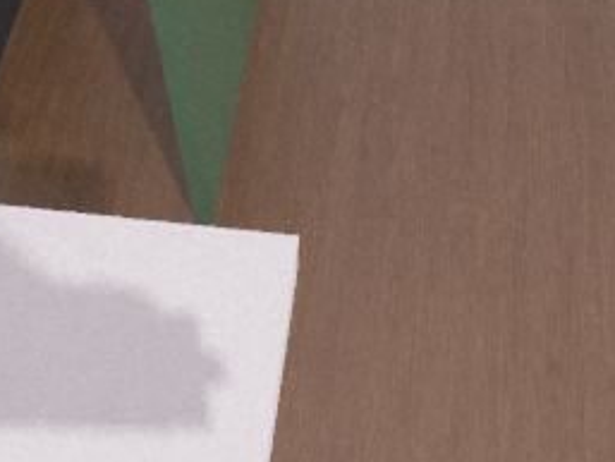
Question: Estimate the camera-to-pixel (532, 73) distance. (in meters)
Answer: about 1.50 m

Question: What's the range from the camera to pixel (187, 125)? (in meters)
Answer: about 1.09 m

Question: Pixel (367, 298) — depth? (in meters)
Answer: about 1.24 m

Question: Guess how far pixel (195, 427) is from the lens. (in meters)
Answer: about 0.28 m

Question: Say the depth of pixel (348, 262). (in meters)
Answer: about 1.28 m

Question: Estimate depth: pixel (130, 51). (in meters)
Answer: about 1.52 m

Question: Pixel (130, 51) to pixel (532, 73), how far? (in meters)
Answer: about 0.78 m

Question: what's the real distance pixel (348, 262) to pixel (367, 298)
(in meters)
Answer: about 0.07 m

